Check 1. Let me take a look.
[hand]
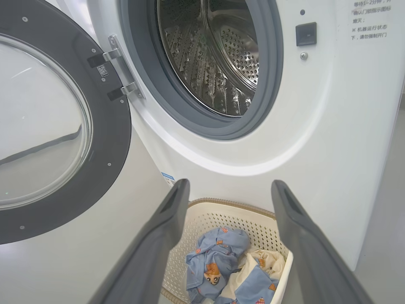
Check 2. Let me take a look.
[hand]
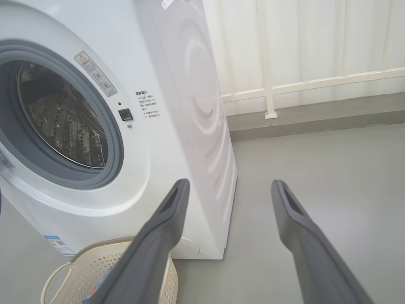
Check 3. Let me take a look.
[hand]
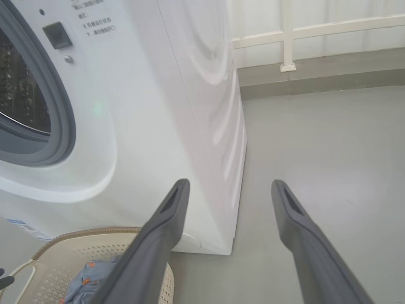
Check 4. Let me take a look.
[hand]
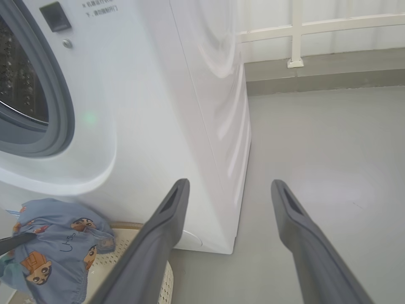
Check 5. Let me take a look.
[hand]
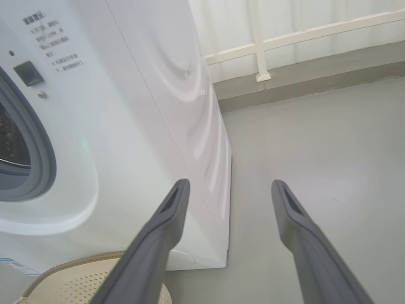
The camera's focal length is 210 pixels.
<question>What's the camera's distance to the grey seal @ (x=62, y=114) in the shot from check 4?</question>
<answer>roughly 28.6 cm</answer>
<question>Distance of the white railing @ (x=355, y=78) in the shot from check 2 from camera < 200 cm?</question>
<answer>yes</answer>
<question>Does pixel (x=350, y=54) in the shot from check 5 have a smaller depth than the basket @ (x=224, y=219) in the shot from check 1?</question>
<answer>no</answer>
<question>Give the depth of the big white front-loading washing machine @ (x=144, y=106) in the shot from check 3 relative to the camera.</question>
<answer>roughly 22.9 cm</answer>
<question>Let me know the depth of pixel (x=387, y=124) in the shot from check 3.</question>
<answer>roughly 63.7 cm</answer>
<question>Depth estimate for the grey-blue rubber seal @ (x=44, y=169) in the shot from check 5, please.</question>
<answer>roughly 31.7 cm</answer>
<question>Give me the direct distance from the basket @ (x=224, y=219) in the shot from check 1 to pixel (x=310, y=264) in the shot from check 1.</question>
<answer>roughly 49.3 cm</answer>
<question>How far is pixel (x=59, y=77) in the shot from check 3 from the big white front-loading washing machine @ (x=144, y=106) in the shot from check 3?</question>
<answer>roughly 11.2 cm</answer>
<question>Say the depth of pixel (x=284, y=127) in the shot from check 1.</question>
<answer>roughly 31.2 cm</answer>
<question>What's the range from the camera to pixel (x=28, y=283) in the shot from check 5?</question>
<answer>roughly 60.4 cm</answer>
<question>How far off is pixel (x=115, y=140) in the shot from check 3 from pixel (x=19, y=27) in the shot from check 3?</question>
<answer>roughly 14.1 cm</answer>
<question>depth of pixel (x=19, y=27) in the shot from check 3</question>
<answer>roughly 22.5 cm</answer>
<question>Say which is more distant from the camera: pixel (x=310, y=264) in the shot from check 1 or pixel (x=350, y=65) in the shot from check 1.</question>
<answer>pixel (x=350, y=65) in the shot from check 1</answer>
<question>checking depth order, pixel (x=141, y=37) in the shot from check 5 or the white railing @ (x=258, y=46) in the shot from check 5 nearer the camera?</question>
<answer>pixel (x=141, y=37) in the shot from check 5</answer>
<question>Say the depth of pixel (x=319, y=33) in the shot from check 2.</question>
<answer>roughly 100.9 cm</answer>
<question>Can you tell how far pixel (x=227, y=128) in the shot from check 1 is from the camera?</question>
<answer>roughly 39.6 cm</answer>
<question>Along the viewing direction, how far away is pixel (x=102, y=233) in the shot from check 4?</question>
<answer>roughly 40.9 cm</answer>
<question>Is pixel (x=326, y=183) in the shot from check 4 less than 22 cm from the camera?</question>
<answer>no</answer>
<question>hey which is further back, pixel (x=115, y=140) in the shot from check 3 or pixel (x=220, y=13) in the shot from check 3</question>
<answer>pixel (x=220, y=13) in the shot from check 3</answer>
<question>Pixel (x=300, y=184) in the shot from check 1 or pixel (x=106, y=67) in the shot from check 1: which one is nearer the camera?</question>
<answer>pixel (x=300, y=184) in the shot from check 1</answer>
